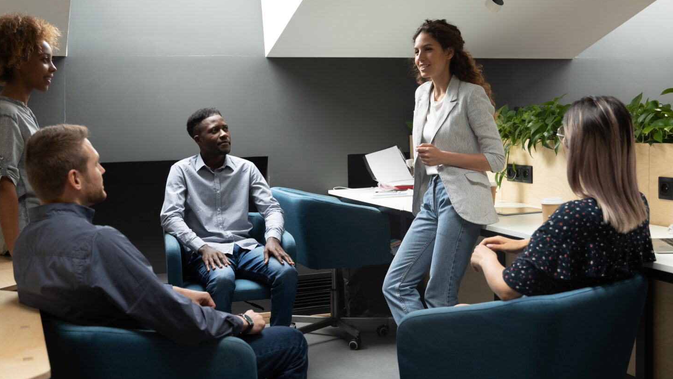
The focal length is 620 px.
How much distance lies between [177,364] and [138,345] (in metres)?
0.11

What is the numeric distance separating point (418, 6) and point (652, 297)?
222 centimetres

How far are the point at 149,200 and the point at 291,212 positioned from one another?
1.49 metres

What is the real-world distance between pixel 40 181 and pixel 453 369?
1.14 meters

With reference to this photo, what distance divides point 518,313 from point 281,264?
156 cm

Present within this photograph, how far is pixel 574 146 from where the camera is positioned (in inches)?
65.5

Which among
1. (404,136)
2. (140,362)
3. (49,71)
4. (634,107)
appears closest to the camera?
(140,362)

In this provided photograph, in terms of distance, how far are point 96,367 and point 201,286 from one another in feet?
4.99

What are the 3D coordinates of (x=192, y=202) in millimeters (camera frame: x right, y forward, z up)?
(-731, 3119, -67)

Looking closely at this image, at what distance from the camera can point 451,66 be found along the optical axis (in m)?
2.44

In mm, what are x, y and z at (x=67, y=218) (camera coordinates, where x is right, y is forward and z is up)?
(-638, 1445, -68)

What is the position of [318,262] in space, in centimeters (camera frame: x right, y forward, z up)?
(-10, 323, -38)

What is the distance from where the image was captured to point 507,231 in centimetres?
240

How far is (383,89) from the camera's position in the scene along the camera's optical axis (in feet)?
15.3

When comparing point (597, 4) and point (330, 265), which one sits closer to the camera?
point (330, 265)

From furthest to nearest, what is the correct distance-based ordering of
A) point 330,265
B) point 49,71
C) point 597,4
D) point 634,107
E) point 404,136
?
1. point 404,136
2. point 597,4
3. point 330,265
4. point 634,107
5. point 49,71

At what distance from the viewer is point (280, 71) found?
4.40 meters

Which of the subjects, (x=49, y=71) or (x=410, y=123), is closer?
(x=49, y=71)

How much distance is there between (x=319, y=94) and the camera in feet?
14.8

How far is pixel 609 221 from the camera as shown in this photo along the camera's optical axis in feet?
5.11

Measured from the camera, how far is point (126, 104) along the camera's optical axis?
407 cm

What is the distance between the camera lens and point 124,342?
133 centimetres

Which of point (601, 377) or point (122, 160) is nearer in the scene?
point (601, 377)
